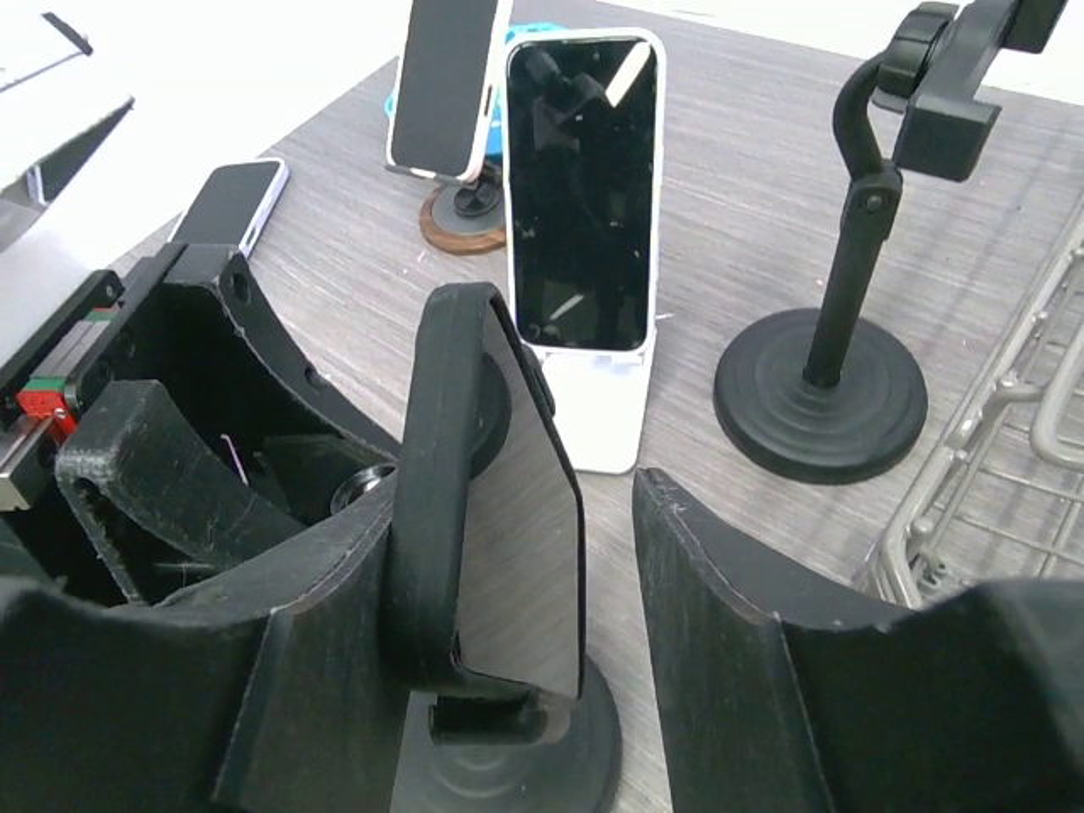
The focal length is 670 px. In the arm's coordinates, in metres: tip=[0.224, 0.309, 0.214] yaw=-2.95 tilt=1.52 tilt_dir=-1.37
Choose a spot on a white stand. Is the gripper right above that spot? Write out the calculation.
White stand: pixel (600, 412)
Spot straight below the gripper: (532, 485)
Offset right in the picture ≈ 0.002 m
Offset up in the picture ≈ 0.152 m
Picture right, in the arm's axes = (cos(yaw), sin(yaw)) = (cos(-2.95), sin(-2.95)) = (-0.982, -0.190)
Picture up, in the arm's axes = (-sin(yaw), cos(yaw)) = (0.190, -0.982)
Move = offset right × picture right + offset up × picture up = 0.002 × (-0.982, -0.190) + 0.152 × (0.190, -0.982) = (0.027, -0.150) m
Goal = tip + move = (0.224, 0.309) + (0.027, -0.150) = (0.251, 0.159) m
Distance to move = √(0.027² + (-0.150)²) = 0.152 m
Lined up (within 0.02 m)? 0.152 ≥ 0.02, so no
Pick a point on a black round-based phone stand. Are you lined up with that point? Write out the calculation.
Black round-based phone stand: pixel (510, 768)
Spot straight below the gripper: (532, 485)
Offset right in the picture ≈ -0.045 m
Offset up in the picture ≈ -0.029 m
Picture right, in the arm's axes = (cos(yaw), sin(yaw)) = (cos(-2.95), sin(-2.95)) = (-0.982, -0.190)
Picture up, in the arm's axes = (-sin(yaw), cos(yaw)) = (0.190, -0.982)
Move = offset right × picture right + offset up × picture up = -0.045 × (-0.982, -0.190) + (-0.029) × (0.190, -0.982) = (0.039, 0.037) m
Goal = tip + move = (0.224, 0.309) + (0.039, 0.037) = (0.263, 0.346) m
Distance to move = √(0.039² + 0.037²) = 0.054 m
Lined up (within 0.02 m)? 0.054 ≥ 0.02, so no
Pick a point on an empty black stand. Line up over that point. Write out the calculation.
Empty black stand: pixel (830, 381)
Spot straight below the gripper: (532, 485)
Offset right in the picture ≈ 0.125 m
Offset up in the picture ≈ 0.146 m
Picture right, in the arm's axes = (cos(yaw), sin(yaw)) = (cos(-2.95), sin(-2.95)) = (-0.982, -0.190)
Picture up, in the arm's axes = (-sin(yaw), cos(yaw)) = (0.190, -0.982)
Move = offset right × picture right + offset up × picture up = 0.125 × (-0.982, -0.190) + 0.146 × (0.190, -0.982) = (-0.095, -0.167) m
Goal = tip + move = (0.224, 0.309) + (-0.095, -0.167) = (0.129, 0.142) m
Distance to move = √((-0.095)² + (-0.167)²) = 0.192 m
Lined up already (within 0.02 m)? 0.192 ≥ 0.02, so no
